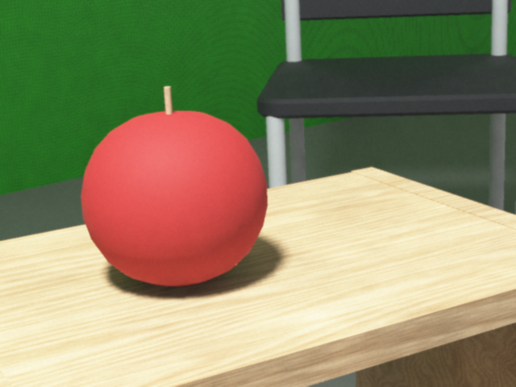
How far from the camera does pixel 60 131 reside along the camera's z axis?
2.90 metres

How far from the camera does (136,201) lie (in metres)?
0.35

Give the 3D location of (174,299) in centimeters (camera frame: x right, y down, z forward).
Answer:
(-3.1, 4.0, 37.4)

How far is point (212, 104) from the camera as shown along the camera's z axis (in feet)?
10.56

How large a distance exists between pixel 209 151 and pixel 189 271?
0.145 ft

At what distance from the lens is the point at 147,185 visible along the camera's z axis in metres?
0.35

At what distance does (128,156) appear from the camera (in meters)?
0.36

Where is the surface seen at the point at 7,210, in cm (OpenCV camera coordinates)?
(-66.5, 4.6, 266.5)

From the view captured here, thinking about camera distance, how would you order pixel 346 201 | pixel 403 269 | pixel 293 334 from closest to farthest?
pixel 293 334 < pixel 403 269 < pixel 346 201

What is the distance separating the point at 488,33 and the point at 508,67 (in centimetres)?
237.9

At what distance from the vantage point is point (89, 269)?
0.41m

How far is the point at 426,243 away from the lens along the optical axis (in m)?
0.42

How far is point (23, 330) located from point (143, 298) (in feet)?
0.15

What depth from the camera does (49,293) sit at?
386 millimetres

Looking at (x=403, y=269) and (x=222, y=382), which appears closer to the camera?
(x=222, y=382)

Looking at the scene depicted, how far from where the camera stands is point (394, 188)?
1.659 ft

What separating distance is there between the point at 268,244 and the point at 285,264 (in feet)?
0.09

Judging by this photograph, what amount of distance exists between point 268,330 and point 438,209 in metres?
0.15

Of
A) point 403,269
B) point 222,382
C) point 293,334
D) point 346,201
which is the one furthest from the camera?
point 346,201

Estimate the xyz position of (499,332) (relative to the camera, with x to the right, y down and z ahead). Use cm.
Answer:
(10.9, 6.3, 45.5)

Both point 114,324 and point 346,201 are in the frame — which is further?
point 346,201

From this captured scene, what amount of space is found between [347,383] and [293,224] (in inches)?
47.26

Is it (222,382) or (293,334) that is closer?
(222,382)
